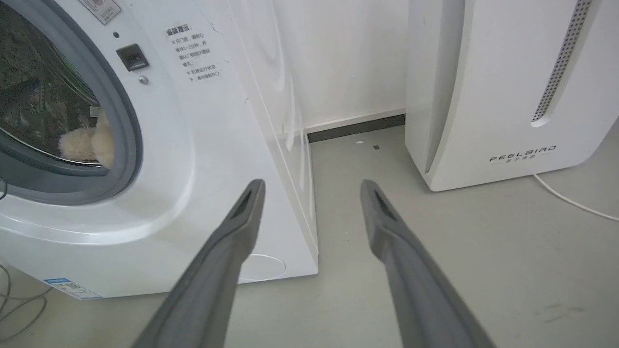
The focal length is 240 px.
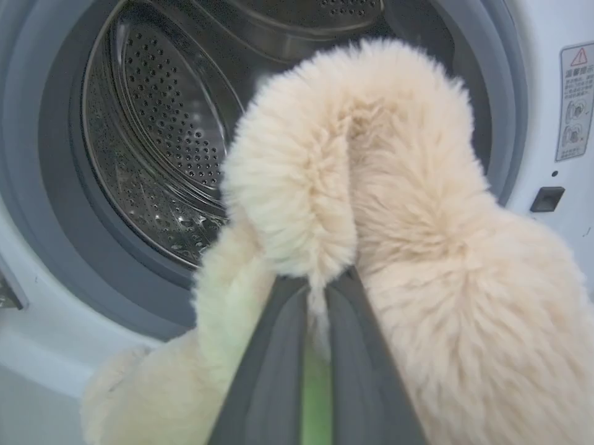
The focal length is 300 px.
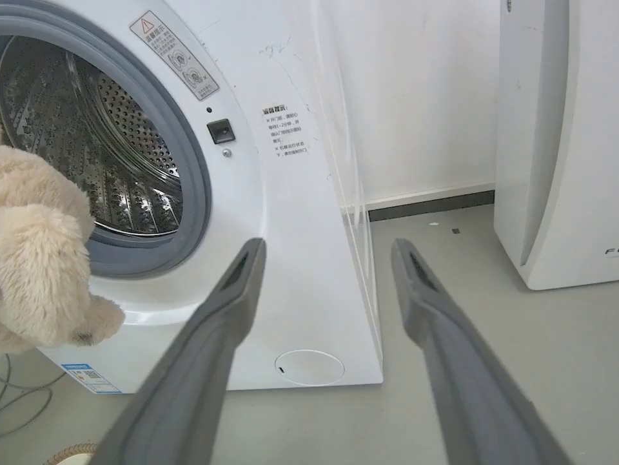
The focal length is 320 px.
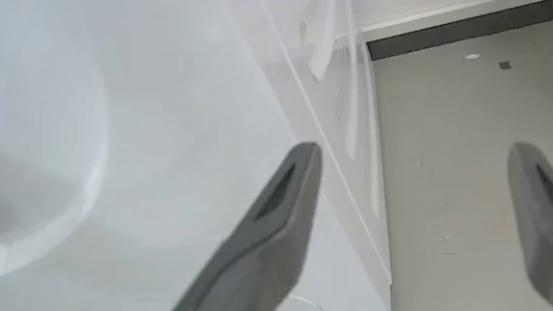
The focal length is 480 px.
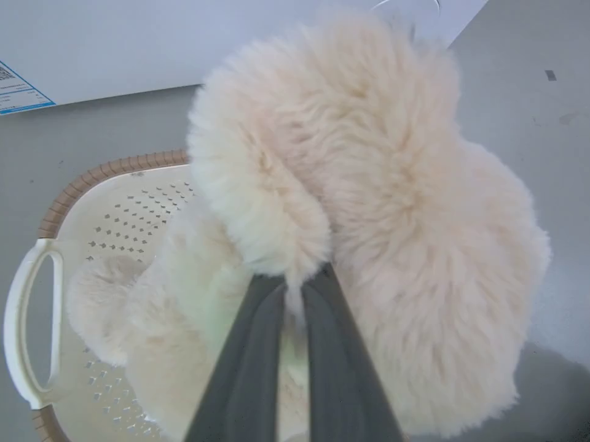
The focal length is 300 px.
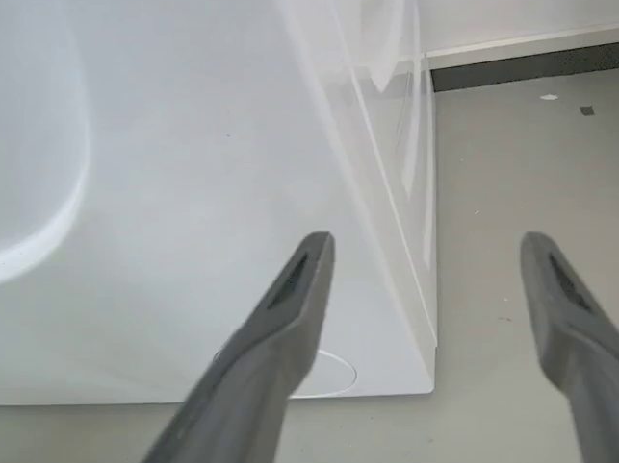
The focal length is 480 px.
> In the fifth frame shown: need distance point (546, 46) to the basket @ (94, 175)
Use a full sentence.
In the real scene, point (546, 46) and the basket @ (94, 175) are separated by 70.1cm, point to point.
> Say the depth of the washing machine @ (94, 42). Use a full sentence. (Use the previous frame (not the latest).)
As far as I can tell, the washing machine @ (94, 42) is 29.6cm from the camera.
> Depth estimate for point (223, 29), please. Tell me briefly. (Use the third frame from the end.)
Measured from the camera, point (223, 29) is 25.6cm away.
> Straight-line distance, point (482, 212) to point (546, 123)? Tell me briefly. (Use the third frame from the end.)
The 3D distance between point (482, 212) and point (546, 123) comes to 17.8cm.
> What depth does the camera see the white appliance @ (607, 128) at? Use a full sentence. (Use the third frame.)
The camera sees the white appliance @ (607, 128) at a depth of 39.7cm.
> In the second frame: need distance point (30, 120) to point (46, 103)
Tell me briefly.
The distance separating point (30, 120) and point (46, 103) is roughly 1.3cm.
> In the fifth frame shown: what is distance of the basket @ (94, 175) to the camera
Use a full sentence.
From where the picture was taken, the basket @ (94, 175) is about 23.9cm away.
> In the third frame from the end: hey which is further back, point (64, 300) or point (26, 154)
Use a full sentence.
Out of point (64, 300) and point (26, 154), the one further from the camera is point (64, 300).
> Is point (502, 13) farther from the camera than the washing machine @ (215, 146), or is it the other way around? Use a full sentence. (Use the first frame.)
Between point (502, 13) and the washing machine @ (215, 146), the greater distance from the camera belongs to point (502, 13).
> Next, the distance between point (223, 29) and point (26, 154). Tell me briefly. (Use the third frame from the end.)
Point (223, 29) and point (26, 154) are 19.1cm apart.
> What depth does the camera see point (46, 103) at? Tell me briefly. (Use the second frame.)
The estimated depth of point (46, 103) from the camera is 17.1cm.
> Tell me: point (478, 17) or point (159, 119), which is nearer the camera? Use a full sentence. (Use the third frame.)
Of point (159, 119) and point (478, 17), the one nearer the lens is point (159, 119).
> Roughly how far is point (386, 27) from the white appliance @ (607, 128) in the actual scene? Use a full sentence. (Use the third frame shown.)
The 3D distance between point (386, 27) and the white appliance @ (607, 128) comes to 45.9cm.
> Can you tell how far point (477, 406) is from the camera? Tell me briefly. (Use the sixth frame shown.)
The camera sees point (477, 406) at a depth of 41.3cm.
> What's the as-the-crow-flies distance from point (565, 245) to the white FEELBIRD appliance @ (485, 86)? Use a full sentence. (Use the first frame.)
Taking depth into account, point (565, 245) and the white FEELBIRD appliance @ (485, 86) are 36.0cm apart.
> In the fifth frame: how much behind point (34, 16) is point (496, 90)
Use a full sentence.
Compared with point (34, 16), point (496, 90) is farther from the lens by 21.1cm.
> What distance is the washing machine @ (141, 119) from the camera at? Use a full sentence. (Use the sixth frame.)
The estimated depth of the washing machine @ (141, 119) from the camera is 21.8cm.
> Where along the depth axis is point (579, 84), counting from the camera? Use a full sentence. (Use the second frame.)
Relative to the camera, point (579, 84) sits at a depth of 17.6cm.
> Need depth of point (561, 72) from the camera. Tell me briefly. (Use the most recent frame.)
Along the camera's viewing axis, point (561, 72) is 67.9cm out.
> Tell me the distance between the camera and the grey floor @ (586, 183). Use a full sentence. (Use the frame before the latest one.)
Looking through the camera, the grey floor @ (586, 183) is about 44.9cm away.
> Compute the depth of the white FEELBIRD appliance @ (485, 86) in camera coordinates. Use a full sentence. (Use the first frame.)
Seen from the camera, the white FEELBIRD appliance @ (485, 86) lies at a depth of 40.9cm.
